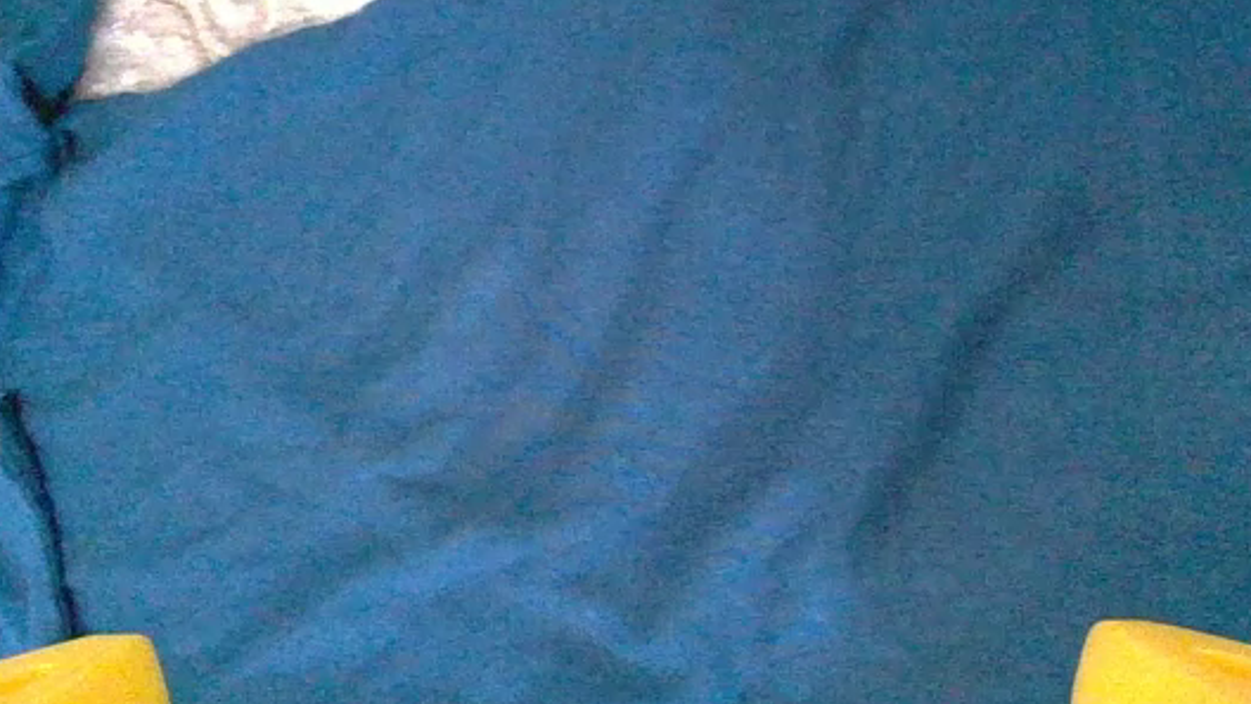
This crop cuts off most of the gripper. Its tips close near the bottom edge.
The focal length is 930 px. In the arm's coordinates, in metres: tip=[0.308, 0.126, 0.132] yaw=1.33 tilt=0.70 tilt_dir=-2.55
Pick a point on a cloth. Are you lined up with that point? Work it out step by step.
Cloth: pixel (617, 394)
Spot straight below the gripper: (911, 491)
Error right in the picture: about -0.071 m
Error up in the picture: about 0.019 m
Picture right, in the arm's axes = (cos(yaw), sin(yaw)) = (cos(1.33), sin(1.33)) = (0.238, 0.971)
Picture up, in the arm's axes = (-sin(yaw), cos(yaw)) = (-0.971, 0.238)
Move = error right * picture right + error up * picture up = -0.071 * (0.238, 0.971) + 0.019 * (-0.971, 0.238) = (-0.035, -0.064) m
New position = tip + move = (0.308, 0.126) + (-0.035, -0.064) = (0.273, 0.062) m
Length of the move = sqrt((-0.035)^2 + (-0.064)^2) = 0.073 m
Lined up (within 0.02 m)? 0.073 >= 0.02, so no
